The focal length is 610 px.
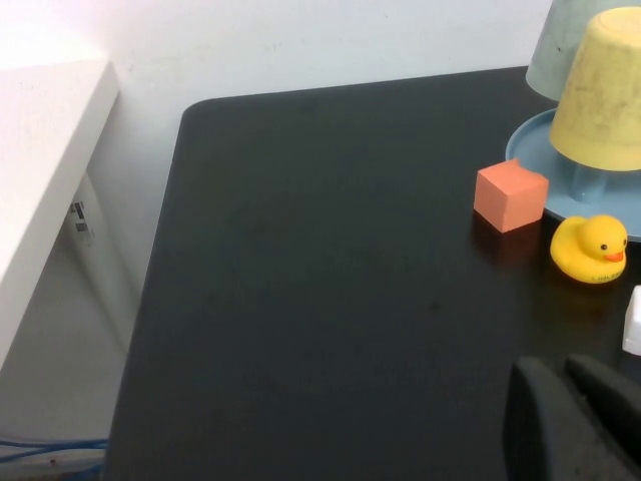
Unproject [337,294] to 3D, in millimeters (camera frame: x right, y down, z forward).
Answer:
(10, 33, 425)

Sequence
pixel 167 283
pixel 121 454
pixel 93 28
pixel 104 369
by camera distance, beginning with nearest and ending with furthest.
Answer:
1. pixel 121 454
2. pixel 167 283
3. pixel 93 28
4. pixel 104 369

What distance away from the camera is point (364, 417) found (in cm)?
34.9

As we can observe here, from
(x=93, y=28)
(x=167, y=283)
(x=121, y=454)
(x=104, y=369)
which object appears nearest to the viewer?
(x=121, y=454)

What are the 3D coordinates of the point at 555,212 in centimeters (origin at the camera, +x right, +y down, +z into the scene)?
(17.4, -2.5, 45.9)

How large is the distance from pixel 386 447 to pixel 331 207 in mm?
221

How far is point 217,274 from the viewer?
0.45 m

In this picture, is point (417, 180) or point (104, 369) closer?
point (417, 180)

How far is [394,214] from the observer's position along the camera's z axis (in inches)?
19.19

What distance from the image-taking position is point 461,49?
0.66m

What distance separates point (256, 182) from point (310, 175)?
0.05 metres

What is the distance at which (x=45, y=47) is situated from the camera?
0.63m

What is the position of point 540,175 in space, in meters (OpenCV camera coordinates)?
(0.159, -0.052, 0.448)

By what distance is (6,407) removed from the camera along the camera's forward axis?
87.7cm

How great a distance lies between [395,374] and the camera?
0.37 meters

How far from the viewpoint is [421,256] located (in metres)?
0.45

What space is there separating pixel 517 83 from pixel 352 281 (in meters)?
0.34

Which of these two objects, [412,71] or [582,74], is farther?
[412,71]

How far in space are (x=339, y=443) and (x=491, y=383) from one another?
0.10 metres

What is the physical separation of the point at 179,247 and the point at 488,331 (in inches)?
9.52

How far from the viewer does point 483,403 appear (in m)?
0.35

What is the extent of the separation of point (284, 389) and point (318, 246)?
13.3 centimetres
